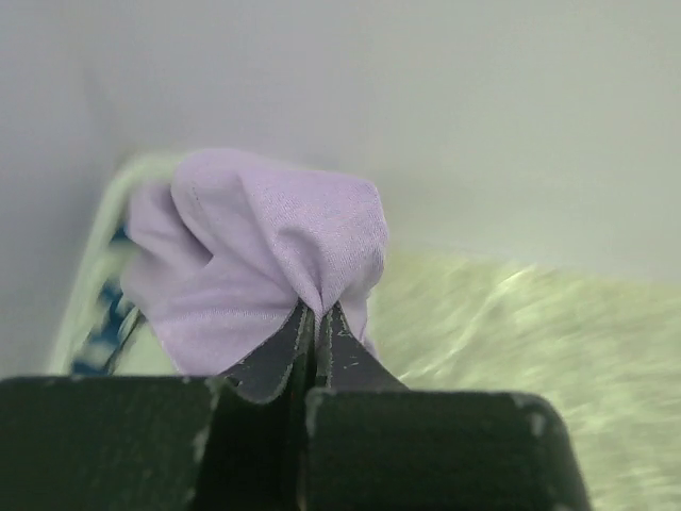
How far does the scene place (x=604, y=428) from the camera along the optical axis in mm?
519

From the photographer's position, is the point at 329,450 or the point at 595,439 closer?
the point at 329,450

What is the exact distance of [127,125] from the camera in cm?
38.2

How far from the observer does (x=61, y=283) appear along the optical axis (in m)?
0.339

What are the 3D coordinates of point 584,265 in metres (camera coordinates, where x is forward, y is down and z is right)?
(0.579, 0.010, 0.344)

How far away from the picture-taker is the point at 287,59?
0.966 feet

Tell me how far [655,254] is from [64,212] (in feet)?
2.172

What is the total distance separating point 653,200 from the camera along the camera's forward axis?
419 mm

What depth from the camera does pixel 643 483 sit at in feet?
1.648

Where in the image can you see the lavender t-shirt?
(267,245)

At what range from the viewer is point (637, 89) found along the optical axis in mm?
294

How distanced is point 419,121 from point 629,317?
1.525ft

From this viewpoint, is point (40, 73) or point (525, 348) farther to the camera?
point (525, 348)

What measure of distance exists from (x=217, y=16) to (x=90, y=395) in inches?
11.60

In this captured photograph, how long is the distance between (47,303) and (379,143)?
304 mm

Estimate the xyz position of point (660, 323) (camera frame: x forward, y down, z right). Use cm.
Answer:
(59.0, 9.3, 46.1)

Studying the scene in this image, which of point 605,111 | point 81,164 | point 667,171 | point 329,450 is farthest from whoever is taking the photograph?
point 667,171

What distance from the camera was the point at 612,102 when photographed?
1.004 ft
